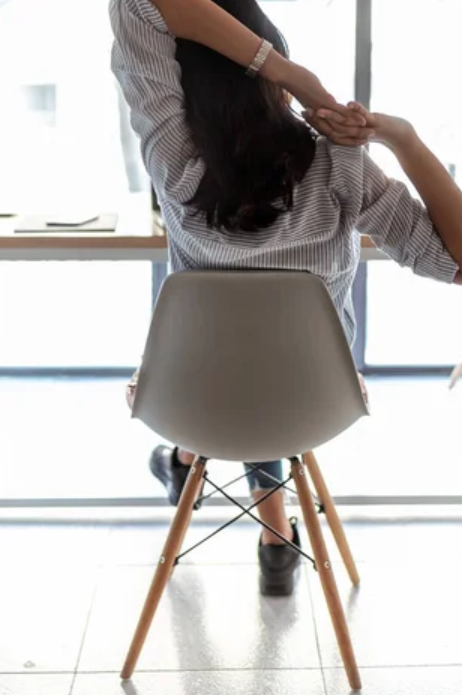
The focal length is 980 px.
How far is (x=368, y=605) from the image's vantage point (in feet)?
6.92

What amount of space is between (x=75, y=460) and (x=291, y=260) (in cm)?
160

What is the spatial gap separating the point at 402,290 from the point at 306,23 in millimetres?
1205

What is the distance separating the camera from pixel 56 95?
3.91 meters

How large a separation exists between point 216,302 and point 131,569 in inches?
38.1

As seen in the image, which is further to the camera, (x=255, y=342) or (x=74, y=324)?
(x=74, y=324)

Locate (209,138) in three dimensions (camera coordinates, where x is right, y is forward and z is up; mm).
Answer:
(-35, 1552, 334)

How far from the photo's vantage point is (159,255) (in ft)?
6.80

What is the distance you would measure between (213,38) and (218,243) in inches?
12.9

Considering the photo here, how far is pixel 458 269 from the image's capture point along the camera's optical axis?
1.62 meters

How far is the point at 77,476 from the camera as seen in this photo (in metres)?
2.85

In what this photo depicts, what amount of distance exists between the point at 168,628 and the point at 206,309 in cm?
80

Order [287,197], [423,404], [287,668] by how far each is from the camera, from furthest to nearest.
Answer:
1. [423,404]
2. [287,668]
3. [287,197]

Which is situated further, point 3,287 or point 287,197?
point 3,287

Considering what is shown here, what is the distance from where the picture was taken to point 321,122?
5.10 ft

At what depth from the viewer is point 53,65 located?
3885 mm

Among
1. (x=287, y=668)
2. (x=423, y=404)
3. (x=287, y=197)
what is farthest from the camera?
(x=423, y=404)

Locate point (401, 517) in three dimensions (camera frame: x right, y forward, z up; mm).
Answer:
(442, 2542, -439)

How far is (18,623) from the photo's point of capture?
2057 mm

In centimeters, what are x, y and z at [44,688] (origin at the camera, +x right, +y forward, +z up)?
(-34, 183, -62)

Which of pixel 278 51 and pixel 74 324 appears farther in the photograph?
pixel 74 324

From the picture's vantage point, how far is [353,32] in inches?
150

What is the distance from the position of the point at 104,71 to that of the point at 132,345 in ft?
3.76
